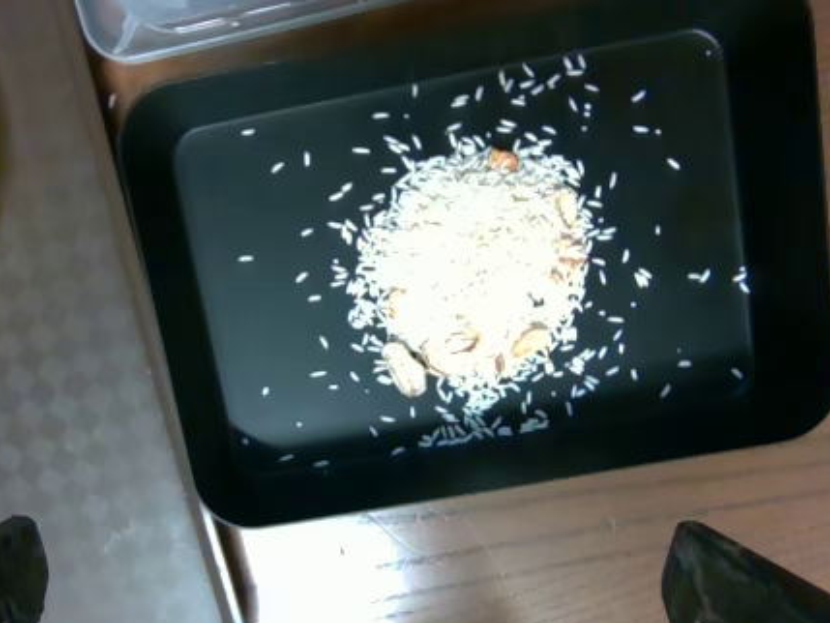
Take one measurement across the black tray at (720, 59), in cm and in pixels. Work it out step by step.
Real size ≈ 27.8 cm
Opposite edges: (159, 310), (823, 197)
Size in the image = √((823 − 159)² + (310 − 197)²) = 674 px
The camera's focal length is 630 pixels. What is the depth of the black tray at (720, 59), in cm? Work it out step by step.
Depth = focal length × real size ÷ size in the image = 630 × 27.8 ÷ 674 = 26.0 cm
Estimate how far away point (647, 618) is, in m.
0.32
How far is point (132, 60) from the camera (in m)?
0.28
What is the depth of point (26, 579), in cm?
9.1
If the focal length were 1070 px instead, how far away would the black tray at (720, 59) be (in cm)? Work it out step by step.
Depth = focal length × real size ÷ size in the image = 1070 × 27.8 ÷ 674 = 44.1 cm
